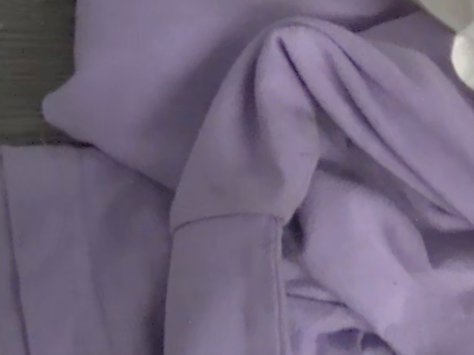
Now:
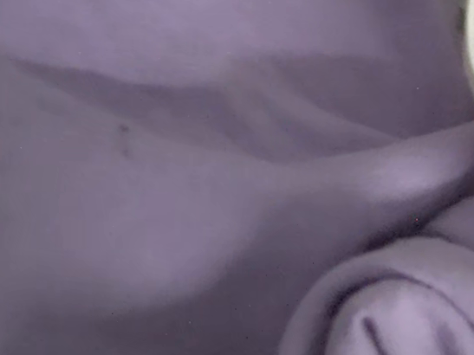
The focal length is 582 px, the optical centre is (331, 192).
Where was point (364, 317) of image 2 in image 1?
[277, 37]
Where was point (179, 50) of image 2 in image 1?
out of view
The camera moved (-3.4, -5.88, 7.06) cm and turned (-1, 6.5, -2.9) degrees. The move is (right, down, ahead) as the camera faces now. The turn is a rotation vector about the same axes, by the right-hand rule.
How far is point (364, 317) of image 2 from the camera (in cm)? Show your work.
In image 1: (277, 37)
Lens distortion: small, but non-square pixels can throw off triangulation
Estimated depth ≈ 8.2 cm
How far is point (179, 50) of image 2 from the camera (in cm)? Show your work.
In image 1: out of view, so can't triangulate
Estimated depth ≈ 11.7 cm
